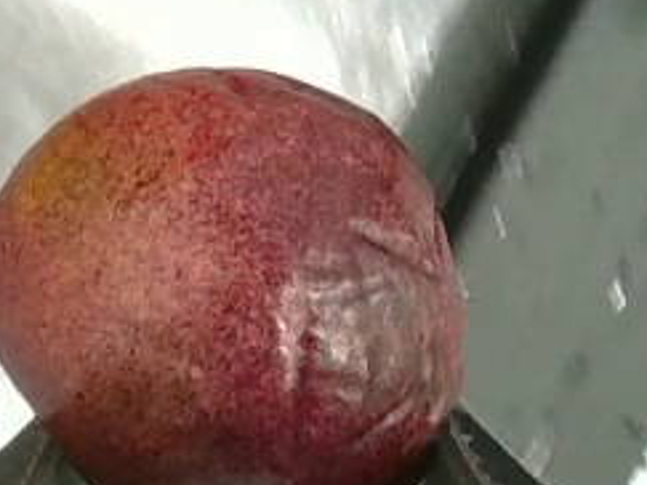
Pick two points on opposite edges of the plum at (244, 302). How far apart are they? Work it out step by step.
Real size ≈ 5.4 cm
Opposite edges: (14, 379), (443, 236)
Apparent size = √((443 − 14)² + (379 − 236)²) = 452 px
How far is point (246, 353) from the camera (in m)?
0.11
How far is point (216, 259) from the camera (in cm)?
11.1
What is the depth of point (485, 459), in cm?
11.5
